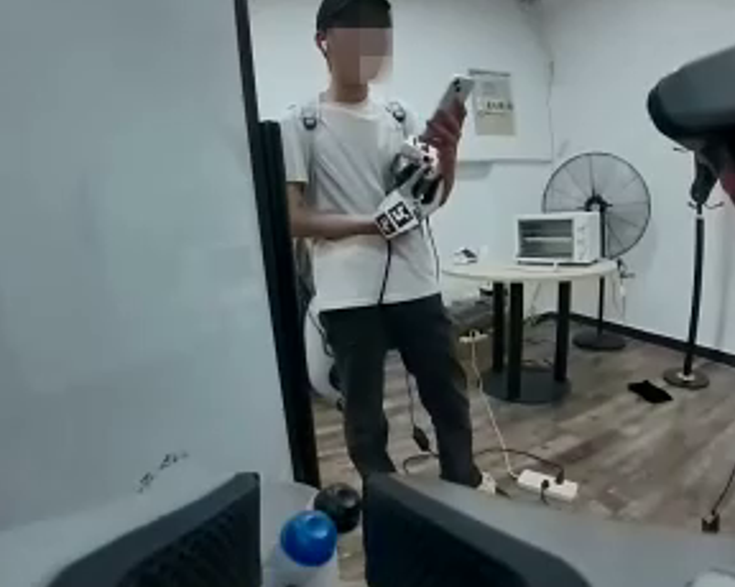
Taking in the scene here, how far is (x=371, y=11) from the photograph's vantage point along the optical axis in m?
0.803

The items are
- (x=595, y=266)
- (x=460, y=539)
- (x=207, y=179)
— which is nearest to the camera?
(x=460, y=539)

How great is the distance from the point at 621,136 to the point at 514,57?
3.726 ft

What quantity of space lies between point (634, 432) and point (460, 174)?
219.6 cm

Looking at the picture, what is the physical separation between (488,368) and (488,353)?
0.176 m

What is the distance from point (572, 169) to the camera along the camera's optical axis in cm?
276.4

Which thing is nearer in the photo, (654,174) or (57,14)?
(57,14)

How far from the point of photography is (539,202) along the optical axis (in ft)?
10.985

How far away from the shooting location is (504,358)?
252.9 centimetres

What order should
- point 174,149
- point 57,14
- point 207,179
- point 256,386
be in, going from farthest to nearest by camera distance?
point 256,386, point 207,179, point 174,149, point 57,14

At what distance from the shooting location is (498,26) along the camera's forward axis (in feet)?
9.558

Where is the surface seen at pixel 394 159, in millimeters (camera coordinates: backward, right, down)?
(-988, 75, -353)

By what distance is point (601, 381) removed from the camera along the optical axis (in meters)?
2.245

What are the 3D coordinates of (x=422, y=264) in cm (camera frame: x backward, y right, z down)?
(-103.7, 14.8, -7.9)

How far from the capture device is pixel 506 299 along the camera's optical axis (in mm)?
2447

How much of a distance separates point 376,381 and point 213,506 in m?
1.062

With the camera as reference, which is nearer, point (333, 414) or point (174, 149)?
point (174, 149)

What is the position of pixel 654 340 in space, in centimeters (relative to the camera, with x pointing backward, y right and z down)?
(-268.8, 223.6, 36.5)

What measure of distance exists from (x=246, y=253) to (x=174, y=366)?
112 millimetres

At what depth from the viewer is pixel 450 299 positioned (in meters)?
3.164

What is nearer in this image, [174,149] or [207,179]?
[174,149]

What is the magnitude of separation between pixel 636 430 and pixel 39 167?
2.294m

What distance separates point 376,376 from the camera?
111.2 cm
